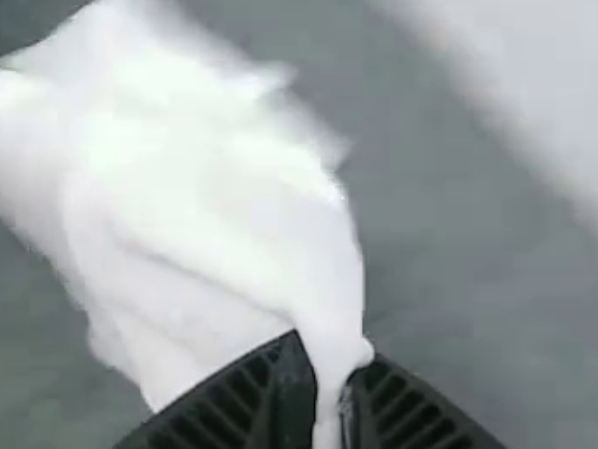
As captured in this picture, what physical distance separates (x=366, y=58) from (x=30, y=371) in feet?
0.781

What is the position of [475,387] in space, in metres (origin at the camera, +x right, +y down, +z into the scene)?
(0.095, 0.088, 0.412)

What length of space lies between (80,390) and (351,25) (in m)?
0.240

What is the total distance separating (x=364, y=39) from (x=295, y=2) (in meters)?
0.044

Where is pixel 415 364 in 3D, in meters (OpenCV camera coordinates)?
(0.060, 0.073, 0.402)

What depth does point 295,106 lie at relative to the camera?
16.34 inches

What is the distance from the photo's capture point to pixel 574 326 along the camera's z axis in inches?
17.60

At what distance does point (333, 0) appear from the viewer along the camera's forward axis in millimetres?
440

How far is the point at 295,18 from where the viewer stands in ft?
1.401

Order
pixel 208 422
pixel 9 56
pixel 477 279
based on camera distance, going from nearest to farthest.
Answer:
pixel 208 422, pixel 9 56, pixel 477 279

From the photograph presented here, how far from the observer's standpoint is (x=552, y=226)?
46.0 centimetres

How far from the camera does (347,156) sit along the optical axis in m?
0.419

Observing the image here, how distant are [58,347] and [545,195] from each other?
28.7 cm

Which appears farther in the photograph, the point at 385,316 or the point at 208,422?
the point at 385,316

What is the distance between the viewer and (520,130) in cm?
47.1

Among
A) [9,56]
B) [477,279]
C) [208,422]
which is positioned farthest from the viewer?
[477,279]

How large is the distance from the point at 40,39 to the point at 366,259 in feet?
0.616

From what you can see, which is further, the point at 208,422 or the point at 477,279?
the point at 477,279

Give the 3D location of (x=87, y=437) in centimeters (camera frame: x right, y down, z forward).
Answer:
(-8.8, 8.9, 33.9)

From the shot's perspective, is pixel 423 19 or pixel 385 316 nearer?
pixel 385 316

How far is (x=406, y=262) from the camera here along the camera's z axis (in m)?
0.416

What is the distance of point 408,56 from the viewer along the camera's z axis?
45.2 cm

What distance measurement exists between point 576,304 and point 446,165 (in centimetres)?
11.5
